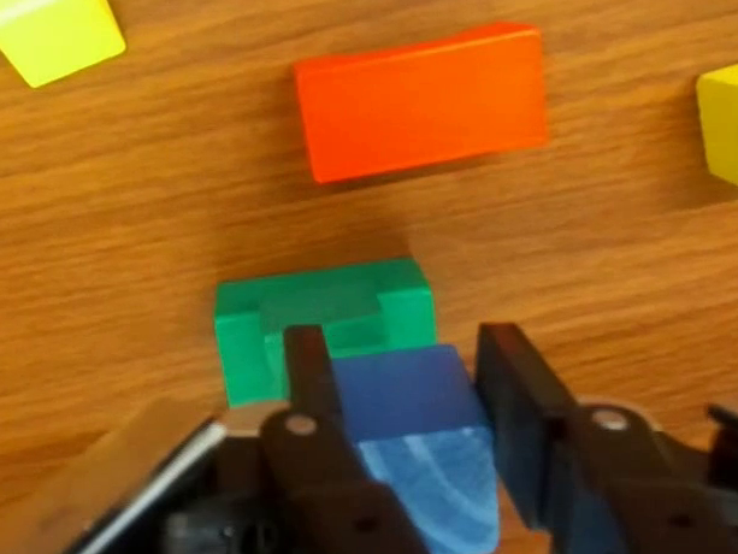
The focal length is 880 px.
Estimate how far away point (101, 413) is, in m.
0.281
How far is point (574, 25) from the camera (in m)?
0.243
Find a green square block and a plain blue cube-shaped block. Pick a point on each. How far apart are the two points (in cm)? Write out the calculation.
Green square block: at (364, 300), depth ≈ 23.7 cm
Plain blue cube-shaped block: at (417, 420), depth ≈ 15.6 cm
Offset in the image plane ≈ 2.0 cm
Depth offset = 23.7 − 15.6 = 8.1 cm
Total distance = √(offset in the image plane² + depth offset²) = √(2.0² + 8.1²) = 8.3 cm
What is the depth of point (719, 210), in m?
0.259
